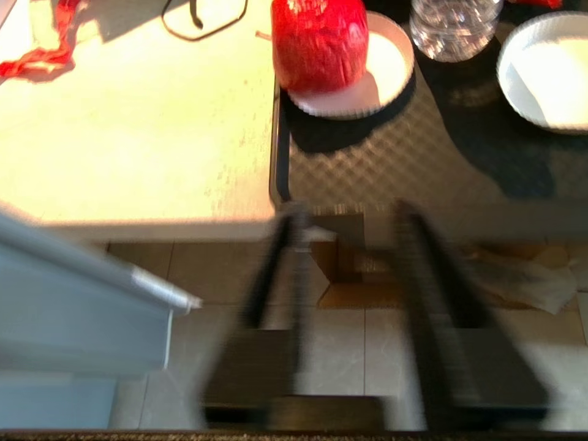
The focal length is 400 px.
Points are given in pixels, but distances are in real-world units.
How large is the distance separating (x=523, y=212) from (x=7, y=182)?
45.8 cm

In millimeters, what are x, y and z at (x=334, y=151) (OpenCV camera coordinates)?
(35, -59, 336)

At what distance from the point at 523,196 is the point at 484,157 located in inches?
1.65

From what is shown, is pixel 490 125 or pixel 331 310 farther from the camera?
pixel 331 310

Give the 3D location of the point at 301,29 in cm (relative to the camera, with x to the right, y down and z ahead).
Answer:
(0.5, -14.9, 30.8)

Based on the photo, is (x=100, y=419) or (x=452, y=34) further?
(x=100, y=419)

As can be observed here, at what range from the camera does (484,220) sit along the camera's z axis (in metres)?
0.294

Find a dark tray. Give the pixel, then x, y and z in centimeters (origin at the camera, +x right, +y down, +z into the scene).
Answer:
(474, 159), at (14.1, -4.8, 30.1)

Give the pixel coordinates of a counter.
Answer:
(108, 154)

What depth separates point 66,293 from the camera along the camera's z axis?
0.249 m

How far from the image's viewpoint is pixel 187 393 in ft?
3.673

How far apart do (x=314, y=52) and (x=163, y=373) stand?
108.5 centimetres

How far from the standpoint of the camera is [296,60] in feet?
1.062

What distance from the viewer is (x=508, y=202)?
28.4 centimetres

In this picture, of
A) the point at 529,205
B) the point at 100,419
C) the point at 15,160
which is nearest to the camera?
the point at 529,205

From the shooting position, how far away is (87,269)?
0.862 feet

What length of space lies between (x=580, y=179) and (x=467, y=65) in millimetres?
134

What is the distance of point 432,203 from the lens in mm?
299

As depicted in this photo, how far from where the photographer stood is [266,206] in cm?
32.2
